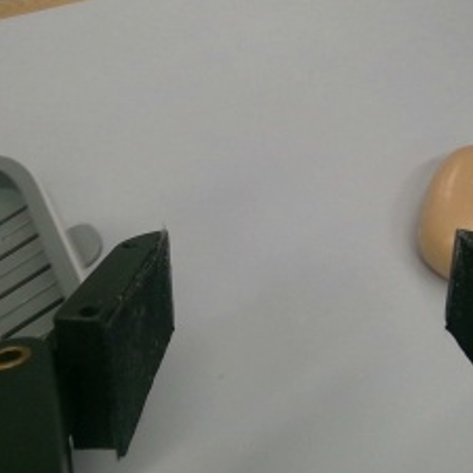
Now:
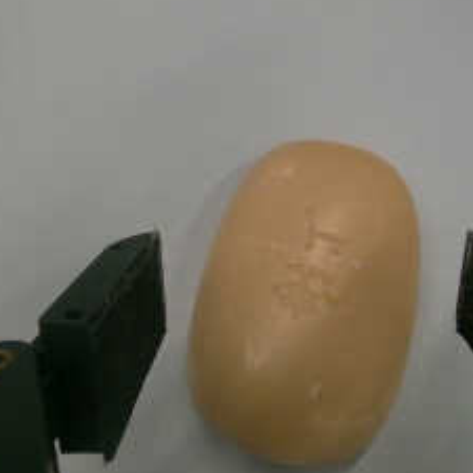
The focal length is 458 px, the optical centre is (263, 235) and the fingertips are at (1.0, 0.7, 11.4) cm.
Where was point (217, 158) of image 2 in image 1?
[415, 154]
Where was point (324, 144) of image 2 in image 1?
out of view
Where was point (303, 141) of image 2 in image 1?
out of view
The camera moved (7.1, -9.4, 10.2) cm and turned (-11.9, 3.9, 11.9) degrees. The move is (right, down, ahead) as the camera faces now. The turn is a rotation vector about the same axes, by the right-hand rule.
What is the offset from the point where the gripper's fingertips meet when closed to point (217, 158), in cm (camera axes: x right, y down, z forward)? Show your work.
In image 1: (415, 154)
Lens distortion: small
Corrected for the turn = (415, 154) rotated by (11.9, -3.9, -11.9) degrees = (359, 25)
Parallax in x = 359 - 217 = 142 px
Pixels from centre = 359 - 263 = 96 px
Depth = (focal length * move right - pixels from centre * move ahead) / parallax = (458 * 7.1 - 96 * 10.2) / 142 = (3251.8 - 979.2) / 142 = 2272.6 / 142 = 16.0 cm
Right of the camera = (x - centre x) * depth / focal length = (217 - 263) * 16.0 / 458 = -1.6 cm
Down from the camera = (y - centre y) * depth / focal length = (158 - 235) * 16.0 / 458 = -2.7 cm
Offset = (right, down, depth) - fingertips = (-1.6, -2.7, 16.0) - (1.0, 0.7, 11.4) = (-2.6, -3.4, 4.6) cm
Between the fingers? no
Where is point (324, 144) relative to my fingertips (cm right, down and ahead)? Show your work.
In image 1: out of view, so can't triangulate
Depth ~ 14.1 cm
Right of the camera = (x - centre x) * depth / focal length = (324 - 263) * 14.1 / 458 = 1.9 cm
Down from the camera = (y - centre y) * depth / focal length = (144 - 235) * 14.1 / 458 = -2.8 cm
Offset = (right, down, depth) - fingertips = (1.9, -2.8, 14.1) - (1.0, 0.7, 11.4) = (0.9, -3.5, 2.7) cm
Between the fingers? no
